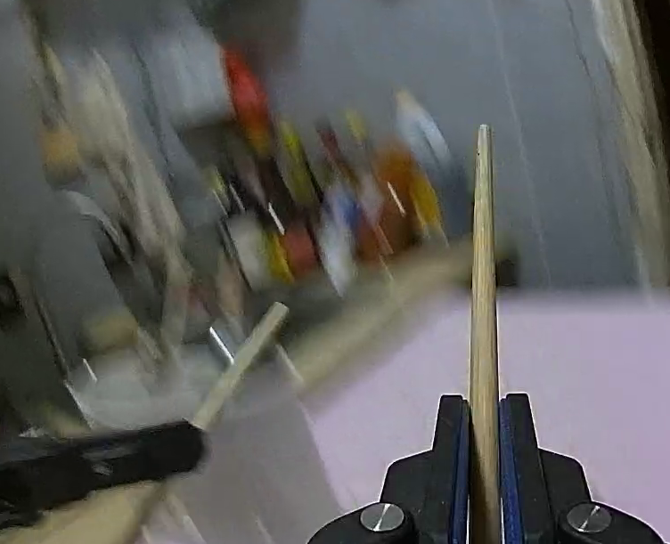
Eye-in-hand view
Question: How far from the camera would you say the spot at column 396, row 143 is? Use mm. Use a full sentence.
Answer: The spot at column 396, row 143 is at a depth of 862 mm.

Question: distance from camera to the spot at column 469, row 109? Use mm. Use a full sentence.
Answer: In this image, the depth of the spot at column 469, row 109 is roughly 827 mm.

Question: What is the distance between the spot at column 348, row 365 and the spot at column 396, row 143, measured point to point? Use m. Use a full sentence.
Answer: The estimated distance from the spot at column 396, row 143 to the spot at column 348, row 365 is 0.437 m.

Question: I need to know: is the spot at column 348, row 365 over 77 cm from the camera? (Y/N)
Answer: N

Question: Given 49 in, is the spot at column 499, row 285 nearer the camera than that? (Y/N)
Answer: Y

